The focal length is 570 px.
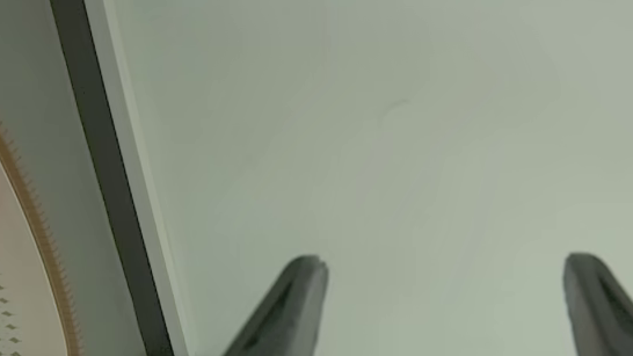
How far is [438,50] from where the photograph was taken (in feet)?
1.91

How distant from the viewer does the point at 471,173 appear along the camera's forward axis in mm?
623

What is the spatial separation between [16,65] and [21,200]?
246 millimetres

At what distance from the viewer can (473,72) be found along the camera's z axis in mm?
580

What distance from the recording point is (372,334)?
756mm

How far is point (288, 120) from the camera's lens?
0.66 metres

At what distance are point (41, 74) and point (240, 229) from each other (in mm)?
270

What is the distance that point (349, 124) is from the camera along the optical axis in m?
0.64

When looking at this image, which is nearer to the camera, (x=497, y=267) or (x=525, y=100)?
(x=525, y=100)

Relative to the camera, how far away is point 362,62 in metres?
0.61

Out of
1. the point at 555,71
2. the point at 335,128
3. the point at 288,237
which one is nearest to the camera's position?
the point at 555,71

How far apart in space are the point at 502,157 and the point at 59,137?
1.640 ft

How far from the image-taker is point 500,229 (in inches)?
25.18

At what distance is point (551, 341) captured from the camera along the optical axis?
2.236 ft

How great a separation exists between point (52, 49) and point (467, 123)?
460 millimetres

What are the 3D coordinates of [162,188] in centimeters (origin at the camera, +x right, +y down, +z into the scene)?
(-18.6, 1.5, 75.2)

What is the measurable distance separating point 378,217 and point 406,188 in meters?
0.05

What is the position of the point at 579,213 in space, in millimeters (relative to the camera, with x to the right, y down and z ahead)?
(298, 39, 605)

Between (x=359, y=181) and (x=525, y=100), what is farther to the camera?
(x=359, y=181)

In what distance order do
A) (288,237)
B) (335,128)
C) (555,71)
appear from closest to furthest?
(555,71) < (335,128) < (288,237)

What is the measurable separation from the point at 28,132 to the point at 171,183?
15.7 centimetres

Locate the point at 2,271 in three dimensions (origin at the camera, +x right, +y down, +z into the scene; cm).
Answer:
(-24.3, 7.6, 49.0)

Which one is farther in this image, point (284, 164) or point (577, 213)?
point (284, 164)
